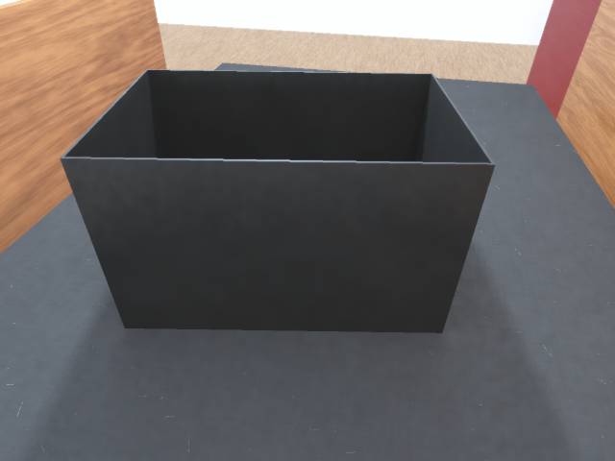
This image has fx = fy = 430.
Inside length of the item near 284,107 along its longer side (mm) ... 314
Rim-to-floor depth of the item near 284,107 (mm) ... 188
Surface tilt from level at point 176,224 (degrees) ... 90
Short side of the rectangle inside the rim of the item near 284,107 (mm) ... 202
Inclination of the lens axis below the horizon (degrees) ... 38
